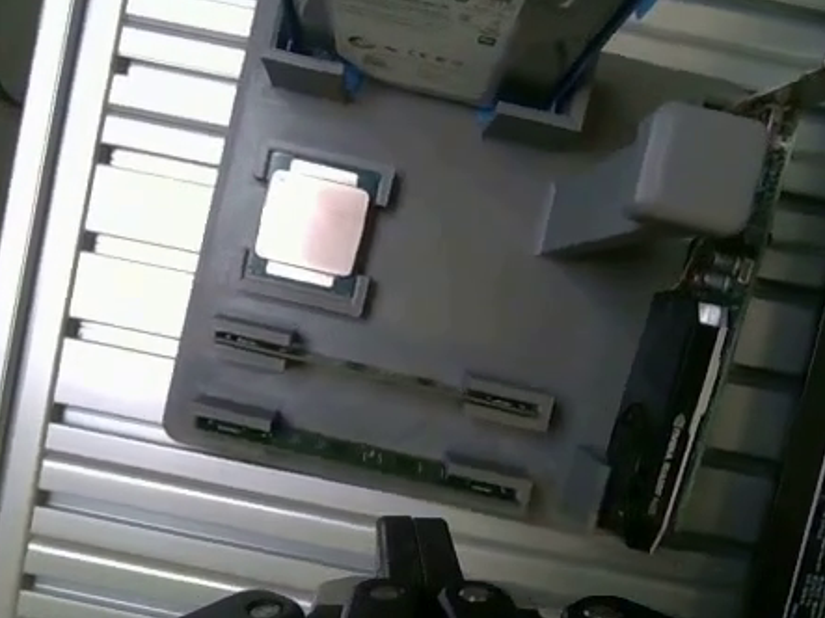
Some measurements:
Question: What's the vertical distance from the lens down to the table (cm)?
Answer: 33.3 cm

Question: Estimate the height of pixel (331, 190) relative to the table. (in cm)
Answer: 2.4 cm

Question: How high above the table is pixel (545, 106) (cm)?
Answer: 3.4 cm

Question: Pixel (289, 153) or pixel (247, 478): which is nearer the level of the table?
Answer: pixel (247, 478)

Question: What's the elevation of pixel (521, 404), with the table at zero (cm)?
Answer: 2.5 cm

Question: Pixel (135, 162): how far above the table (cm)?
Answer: 0.0 cm

